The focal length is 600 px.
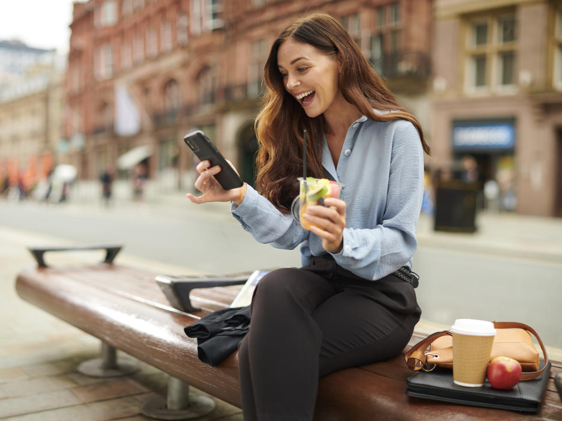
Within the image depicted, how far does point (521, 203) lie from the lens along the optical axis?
692 inches

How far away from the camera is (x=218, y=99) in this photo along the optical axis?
1028 inches

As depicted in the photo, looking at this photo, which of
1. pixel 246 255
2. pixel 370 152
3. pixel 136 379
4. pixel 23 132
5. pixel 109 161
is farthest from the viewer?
pixel 23 132

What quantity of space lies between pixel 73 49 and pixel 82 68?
1383 mm

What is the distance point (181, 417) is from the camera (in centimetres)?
259

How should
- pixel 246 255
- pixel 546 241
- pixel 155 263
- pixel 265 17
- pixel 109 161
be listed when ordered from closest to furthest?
pixel 155 263 < pixel 246 255 < pixel 546 241 < pixel 265 17 < pixel 109 161

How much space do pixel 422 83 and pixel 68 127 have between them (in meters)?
30.8

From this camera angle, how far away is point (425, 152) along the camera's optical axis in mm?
2062

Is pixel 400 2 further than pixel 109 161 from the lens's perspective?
No

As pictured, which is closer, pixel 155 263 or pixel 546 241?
pixel 155 263

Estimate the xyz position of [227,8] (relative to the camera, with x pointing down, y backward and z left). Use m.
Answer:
(-8.54, -25.34, 2.25)

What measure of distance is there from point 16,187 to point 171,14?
1360cm

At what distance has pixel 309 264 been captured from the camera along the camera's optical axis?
2043mm

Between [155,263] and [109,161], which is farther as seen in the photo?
[109,161]

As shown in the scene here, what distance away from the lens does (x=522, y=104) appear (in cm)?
1761

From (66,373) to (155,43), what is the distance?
2923 centimetres

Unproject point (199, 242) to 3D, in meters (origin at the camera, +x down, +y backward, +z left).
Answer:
(0.55, -10.46, 1.41)

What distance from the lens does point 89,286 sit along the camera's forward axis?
3022 millimetres

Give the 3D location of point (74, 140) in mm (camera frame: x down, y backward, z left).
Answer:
(-4711, -40313, 13812)

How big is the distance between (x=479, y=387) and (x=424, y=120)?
18438mm

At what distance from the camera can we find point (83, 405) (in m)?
2.71

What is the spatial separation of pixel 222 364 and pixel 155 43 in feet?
100

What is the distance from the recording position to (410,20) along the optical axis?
18826 millimetres
